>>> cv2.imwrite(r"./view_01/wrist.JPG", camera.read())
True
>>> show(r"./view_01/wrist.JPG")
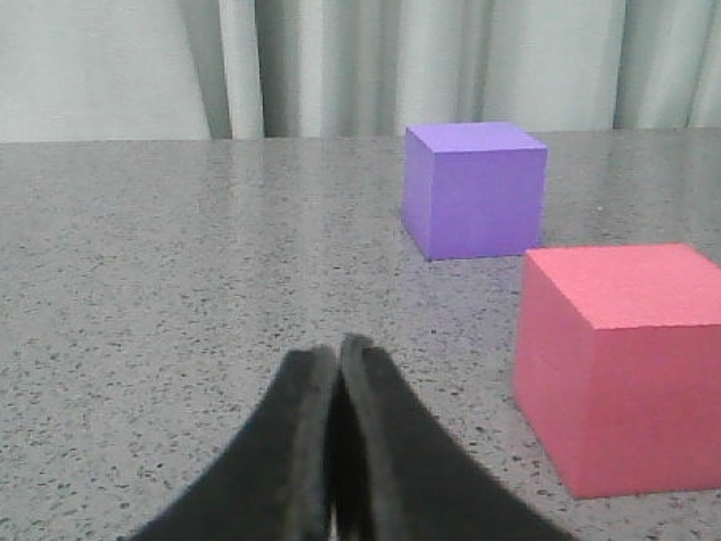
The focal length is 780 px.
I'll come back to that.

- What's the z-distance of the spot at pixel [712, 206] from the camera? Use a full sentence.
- The camera sees the spot at pixel [712, 206] at a depth of 517mm.
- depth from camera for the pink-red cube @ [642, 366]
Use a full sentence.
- Relative to the camera, the pink-red cube @ [642, 366] sits at a depth of 237mm.
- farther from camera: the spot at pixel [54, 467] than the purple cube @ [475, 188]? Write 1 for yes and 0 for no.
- 0
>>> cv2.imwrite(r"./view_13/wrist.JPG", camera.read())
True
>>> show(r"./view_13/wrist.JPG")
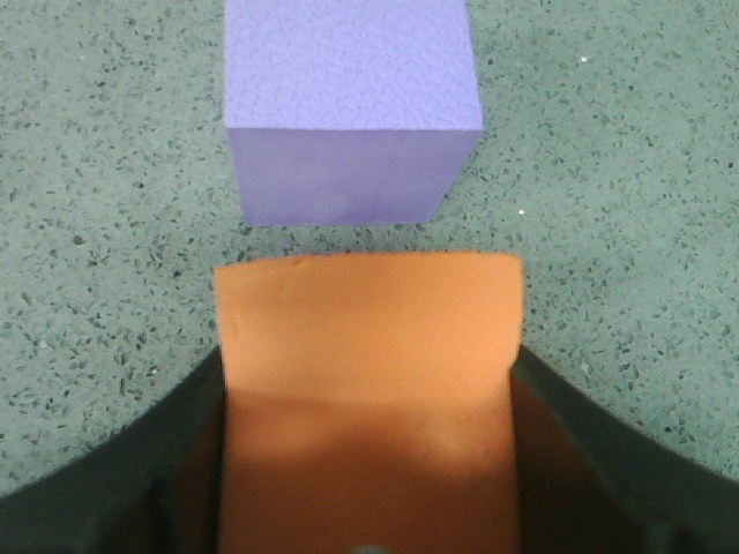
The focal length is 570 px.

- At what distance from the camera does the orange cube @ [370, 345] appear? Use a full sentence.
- The distance between the lens and the orange cube @ [370, 345] is 99mm.
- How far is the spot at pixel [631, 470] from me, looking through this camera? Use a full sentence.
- The picture puts the spot at pixel [631, 470] at a depth of 72mm.
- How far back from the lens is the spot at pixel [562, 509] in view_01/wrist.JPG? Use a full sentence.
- The spot at pixel [562, 509] in view_01/wrist.JPG has a depth from the camera of 249mm.
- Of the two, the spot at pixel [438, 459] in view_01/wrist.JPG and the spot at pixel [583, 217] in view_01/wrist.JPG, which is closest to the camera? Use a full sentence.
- Between the spot at pixel [438, 459] in view_01/wrist.JPG and the spot at pixel [583, 217] in view_01/wrist.JPG, the one that comes first in depth is the spot at pixel [438, 459] in view_01/wrist.JPG.
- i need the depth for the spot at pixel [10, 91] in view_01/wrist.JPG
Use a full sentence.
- The spot at pixel [10, 91] in view_01/wrist.JPG sits 597mm from the camera.
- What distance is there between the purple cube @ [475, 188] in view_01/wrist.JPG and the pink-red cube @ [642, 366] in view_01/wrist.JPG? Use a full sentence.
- The purple cube @ [475, 188] in view_01/wrist.JPG and the pink-red cube @ [642, 366] in view_01/wrist.JPG are 185mm apart.
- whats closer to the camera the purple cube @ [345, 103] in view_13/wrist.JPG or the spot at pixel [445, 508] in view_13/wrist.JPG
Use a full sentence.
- Between the purple cube @ [345, 103] in view_13/wrist.JPG and the spot at pixel [445, 508] in view_13/wrist.JPG, the lens is nearest to the spot at pixel [445, 508] in view_13/wrist.JPG.
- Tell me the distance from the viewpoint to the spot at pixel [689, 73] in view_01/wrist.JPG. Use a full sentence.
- Measured from the camera, the spot at pixel [689, 73] in view_01/wrist.JPG is 692mm away.
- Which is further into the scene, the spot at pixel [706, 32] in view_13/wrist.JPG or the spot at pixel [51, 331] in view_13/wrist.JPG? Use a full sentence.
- Of the spot at pixel [706, 32] in view_13/wrist.JPG and the spot at pixel [51, 331] in view_13/wrist.JPG, the one with the larger depth is the spot at pixel [706, 32] in view_13/wrist.JPG.
